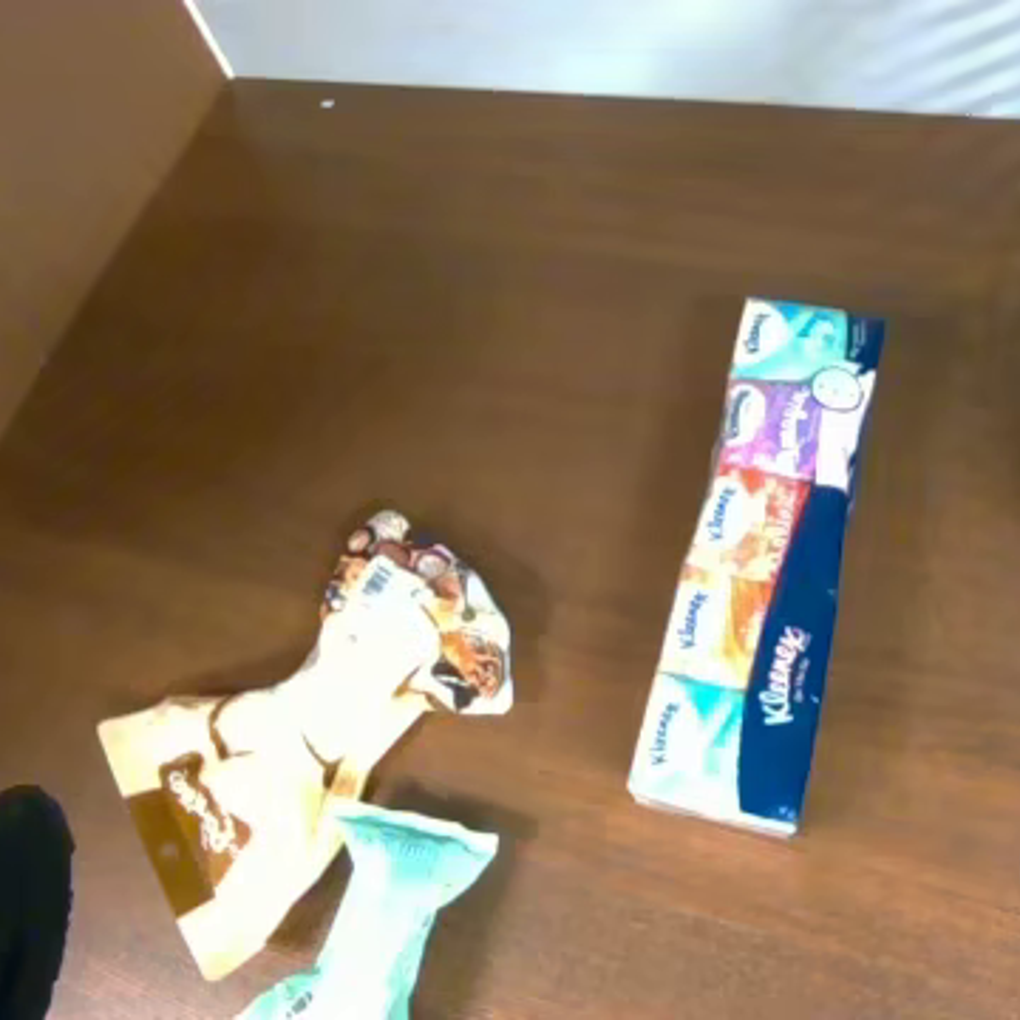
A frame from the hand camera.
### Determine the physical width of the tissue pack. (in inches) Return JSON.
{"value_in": 2.8}

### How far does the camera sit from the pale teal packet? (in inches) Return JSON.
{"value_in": 16.5}

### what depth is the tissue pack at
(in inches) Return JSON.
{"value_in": 16.9}

